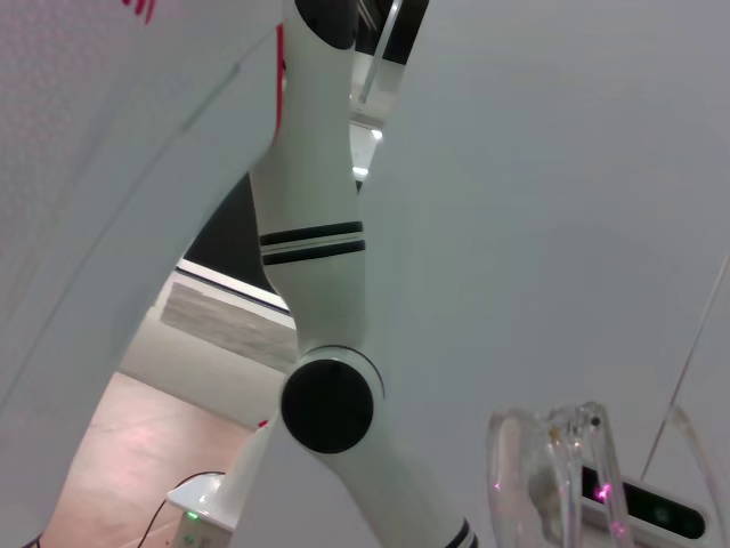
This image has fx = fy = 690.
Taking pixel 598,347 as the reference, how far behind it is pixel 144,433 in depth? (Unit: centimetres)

208.8 cm

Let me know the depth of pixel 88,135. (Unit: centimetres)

23.1 cm

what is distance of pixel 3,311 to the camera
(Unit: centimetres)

22.4 cm

